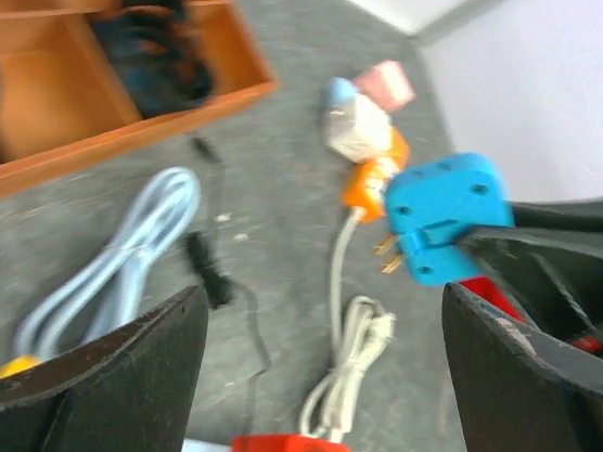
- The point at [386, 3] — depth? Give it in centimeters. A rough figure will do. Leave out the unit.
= 82
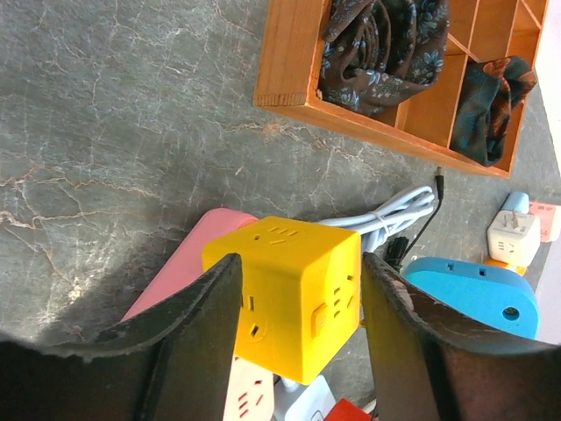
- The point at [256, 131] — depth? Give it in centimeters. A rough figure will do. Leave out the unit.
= 24
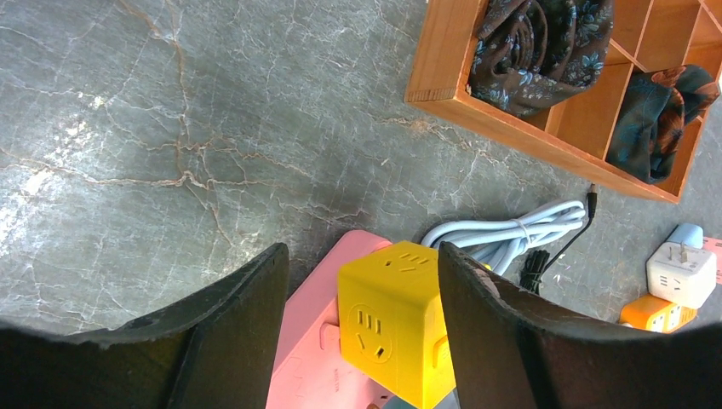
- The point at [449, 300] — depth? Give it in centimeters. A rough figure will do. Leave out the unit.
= 13
